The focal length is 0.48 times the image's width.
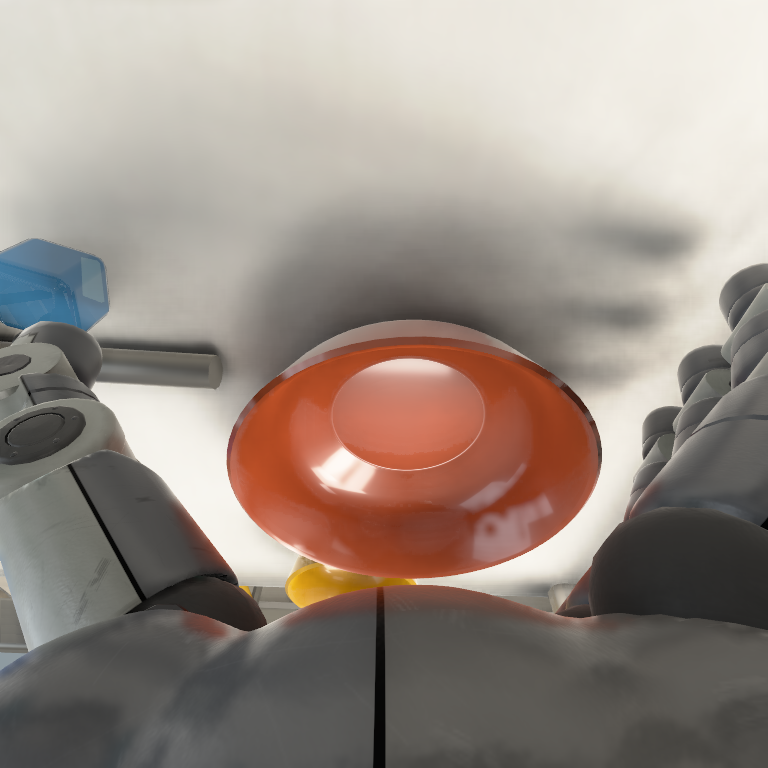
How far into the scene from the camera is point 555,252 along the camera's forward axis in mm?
148

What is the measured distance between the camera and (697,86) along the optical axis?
0.116 meters

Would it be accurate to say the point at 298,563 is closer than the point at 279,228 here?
No

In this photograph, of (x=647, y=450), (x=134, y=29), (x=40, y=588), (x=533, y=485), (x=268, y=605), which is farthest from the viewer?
(x=268, y=605)

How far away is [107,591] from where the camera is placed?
6.1 centimetres

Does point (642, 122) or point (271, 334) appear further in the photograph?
point (271, 334)

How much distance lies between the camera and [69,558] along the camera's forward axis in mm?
65

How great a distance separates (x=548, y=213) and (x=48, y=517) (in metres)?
0.164

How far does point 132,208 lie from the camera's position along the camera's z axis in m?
0.141

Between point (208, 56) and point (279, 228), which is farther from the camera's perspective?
point (279, 228)

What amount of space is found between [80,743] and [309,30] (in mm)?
153

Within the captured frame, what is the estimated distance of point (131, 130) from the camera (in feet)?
0.415

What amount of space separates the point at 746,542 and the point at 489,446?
6.25 inches

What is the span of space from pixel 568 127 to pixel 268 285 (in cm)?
12.0

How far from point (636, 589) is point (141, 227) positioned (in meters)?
0.178

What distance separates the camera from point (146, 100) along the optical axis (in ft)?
0.398

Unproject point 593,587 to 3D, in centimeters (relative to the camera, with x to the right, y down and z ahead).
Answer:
(2.7, 2.7, 5.0)

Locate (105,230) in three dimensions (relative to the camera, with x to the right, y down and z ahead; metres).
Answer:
(-0.106, -0.058, 0.146)

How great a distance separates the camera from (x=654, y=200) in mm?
136

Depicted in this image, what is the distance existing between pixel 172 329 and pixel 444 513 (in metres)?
0.168

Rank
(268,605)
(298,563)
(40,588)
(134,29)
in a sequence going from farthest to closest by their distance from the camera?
1. (268,605)
2. (298,563)
3. (134,29)
4. (40,588)

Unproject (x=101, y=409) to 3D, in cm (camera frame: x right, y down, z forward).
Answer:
(-7.0, 0.6, 9.5)

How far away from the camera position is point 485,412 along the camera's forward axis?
0.623 feet
